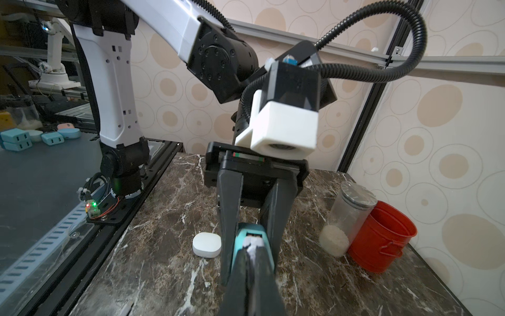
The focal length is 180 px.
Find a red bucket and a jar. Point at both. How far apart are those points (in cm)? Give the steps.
Red bucket: at (388, 236), depth ~ 34.7 cm
Jar: at (355, 203), depth ~ 34.3 cm
Offset across the image ~ 9.1 cm
Depth offset = 34.7 - 34.3 = 0.4 cm
Straight-line distance = sqrt(offset across the image**2 + depth offset**2) = sqrt(9.1**2 + 0.4**2) = 9.1 cm
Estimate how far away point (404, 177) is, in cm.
55.1
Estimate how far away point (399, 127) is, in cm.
58.6
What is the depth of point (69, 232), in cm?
35.0
